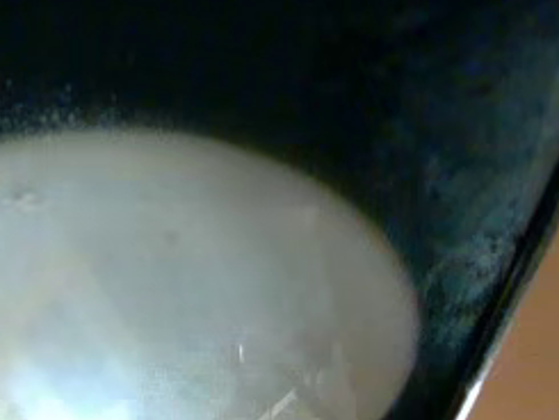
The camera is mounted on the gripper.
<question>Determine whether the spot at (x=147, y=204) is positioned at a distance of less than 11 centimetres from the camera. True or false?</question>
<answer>true</answer>
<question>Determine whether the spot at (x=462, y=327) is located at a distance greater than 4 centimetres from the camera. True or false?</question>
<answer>true</answer>
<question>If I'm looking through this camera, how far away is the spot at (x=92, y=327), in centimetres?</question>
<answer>7.1 centimetres</answer>
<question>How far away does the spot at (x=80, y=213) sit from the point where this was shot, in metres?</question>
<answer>0.064 metres</answer>
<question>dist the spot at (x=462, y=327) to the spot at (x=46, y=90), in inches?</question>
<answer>1.8 inches</answer>
